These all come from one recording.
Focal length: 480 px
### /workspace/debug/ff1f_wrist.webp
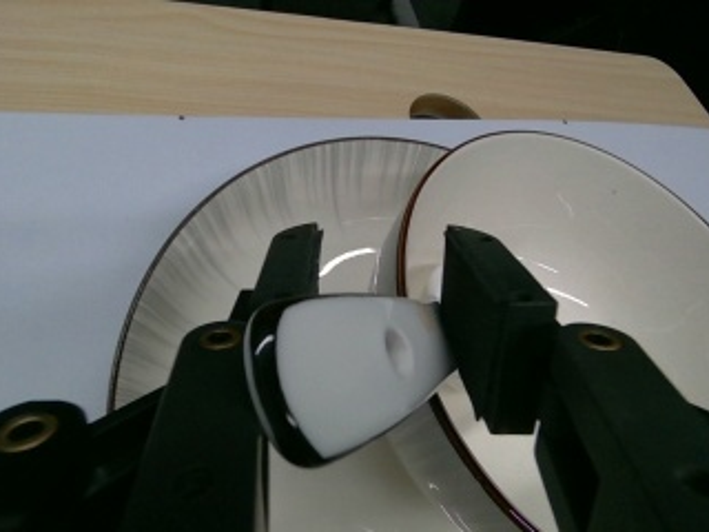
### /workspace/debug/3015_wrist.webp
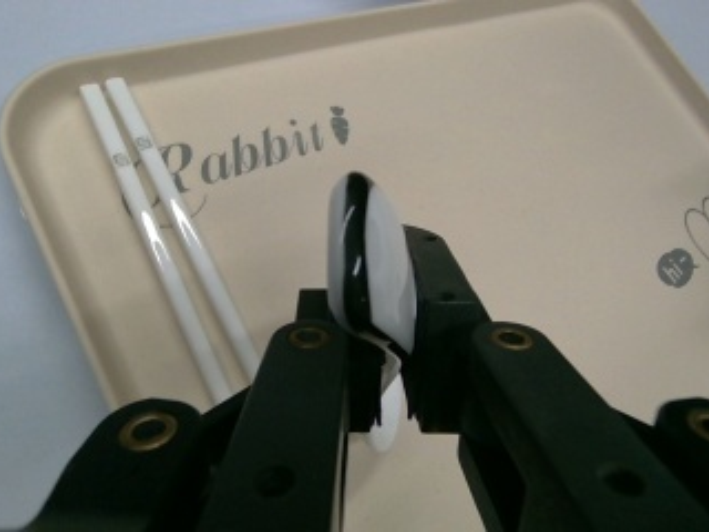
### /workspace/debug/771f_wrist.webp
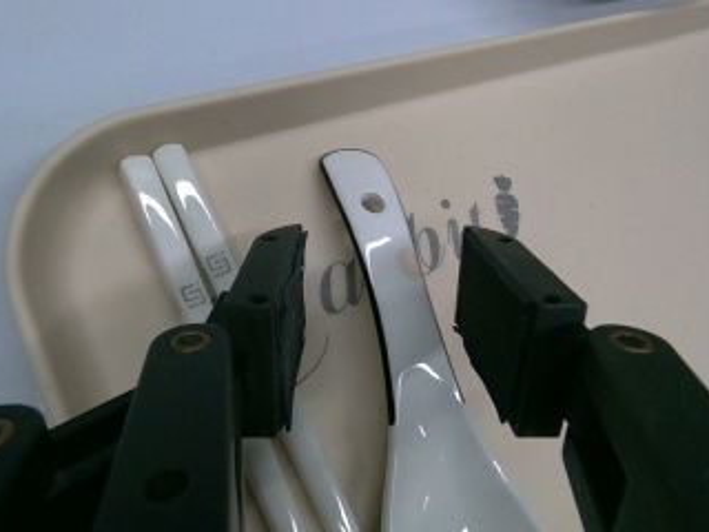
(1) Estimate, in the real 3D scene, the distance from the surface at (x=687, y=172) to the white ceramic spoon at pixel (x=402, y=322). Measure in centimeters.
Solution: The distance is about 13.7cm.
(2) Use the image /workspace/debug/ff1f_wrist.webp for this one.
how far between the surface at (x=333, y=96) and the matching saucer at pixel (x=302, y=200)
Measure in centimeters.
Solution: ~11.6cm
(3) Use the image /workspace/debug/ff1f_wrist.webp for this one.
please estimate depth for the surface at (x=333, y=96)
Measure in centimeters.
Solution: 26.3cm, roughly.
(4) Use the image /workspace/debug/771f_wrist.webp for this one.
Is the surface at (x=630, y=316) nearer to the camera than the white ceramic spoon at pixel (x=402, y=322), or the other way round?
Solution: The white ceramic spoon at pixel (x=402, y=322).
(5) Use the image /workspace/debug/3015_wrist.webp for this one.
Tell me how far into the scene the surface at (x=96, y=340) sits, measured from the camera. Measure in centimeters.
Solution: Looks like 14.4cm.
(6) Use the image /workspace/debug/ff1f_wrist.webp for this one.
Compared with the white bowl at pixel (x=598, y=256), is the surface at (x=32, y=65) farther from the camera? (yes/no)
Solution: yes
